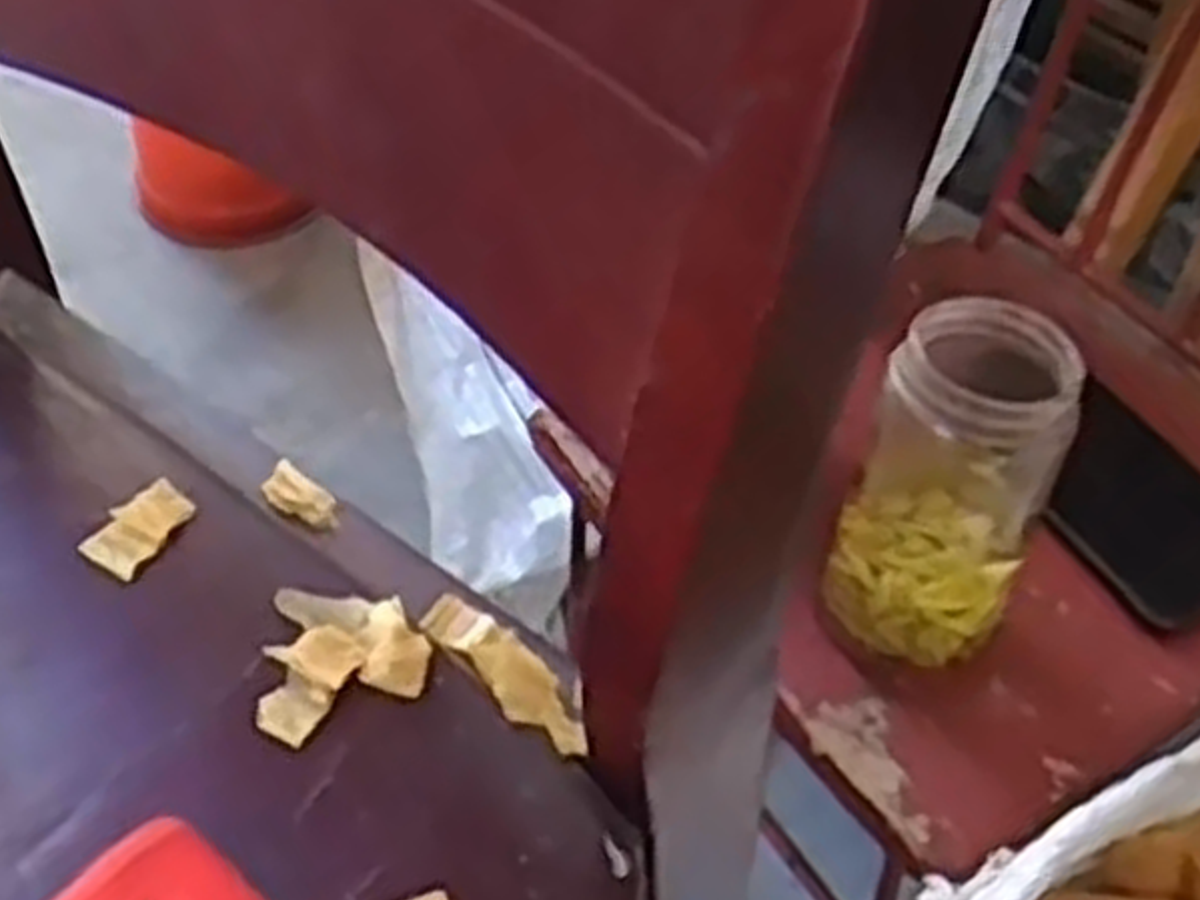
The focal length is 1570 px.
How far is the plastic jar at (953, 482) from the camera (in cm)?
60.5
